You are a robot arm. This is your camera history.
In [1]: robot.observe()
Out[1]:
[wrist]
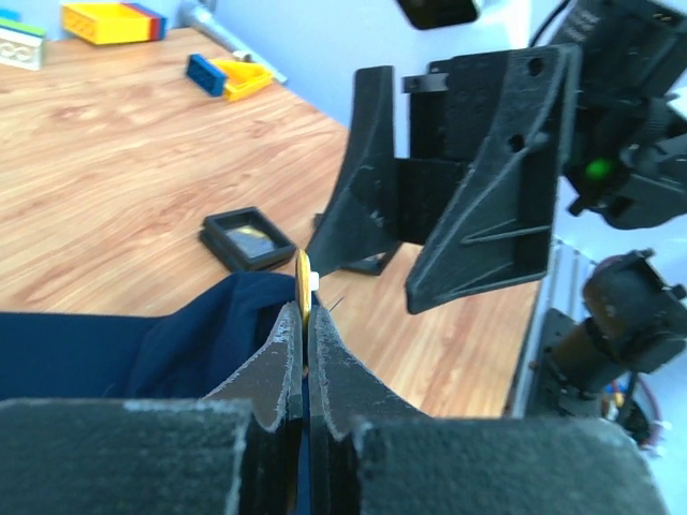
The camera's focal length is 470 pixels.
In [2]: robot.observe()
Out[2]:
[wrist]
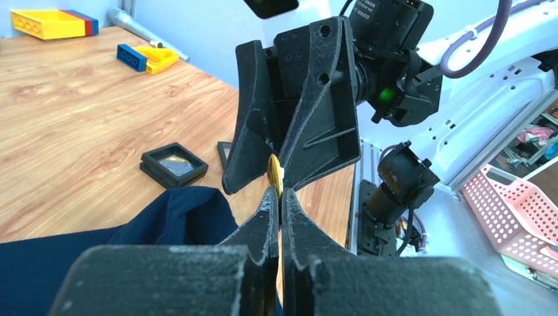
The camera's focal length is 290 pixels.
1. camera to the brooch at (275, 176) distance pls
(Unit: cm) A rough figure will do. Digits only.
16
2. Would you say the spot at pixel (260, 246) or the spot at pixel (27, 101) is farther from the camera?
spot at pixel (27, 101)
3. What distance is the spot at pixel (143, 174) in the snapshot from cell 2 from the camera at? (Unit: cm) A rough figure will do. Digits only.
40
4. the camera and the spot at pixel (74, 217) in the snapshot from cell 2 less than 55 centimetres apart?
Yes
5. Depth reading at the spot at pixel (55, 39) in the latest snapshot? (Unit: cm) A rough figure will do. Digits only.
57
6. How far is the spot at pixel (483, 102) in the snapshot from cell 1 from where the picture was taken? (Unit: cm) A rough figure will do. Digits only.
22
